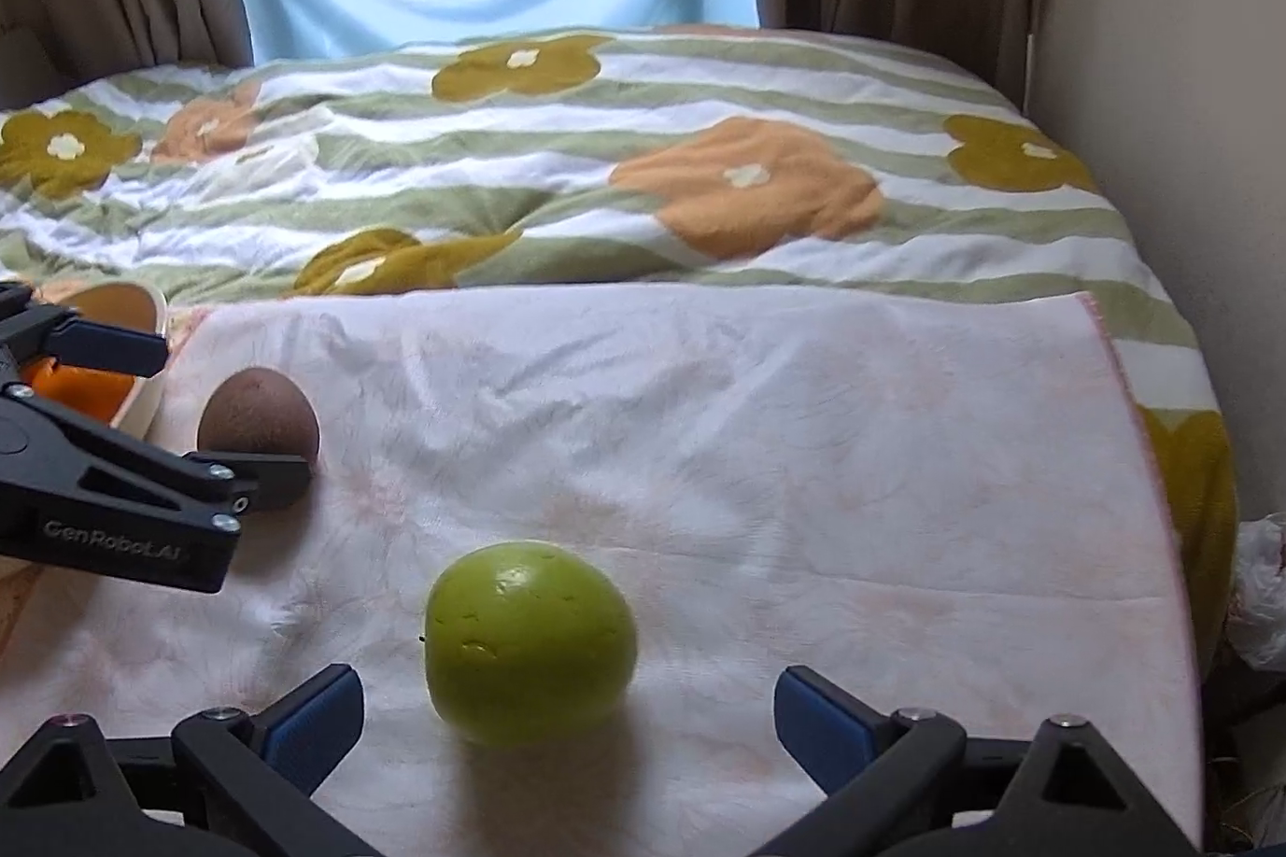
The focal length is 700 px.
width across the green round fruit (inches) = 2
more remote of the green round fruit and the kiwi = kiwi
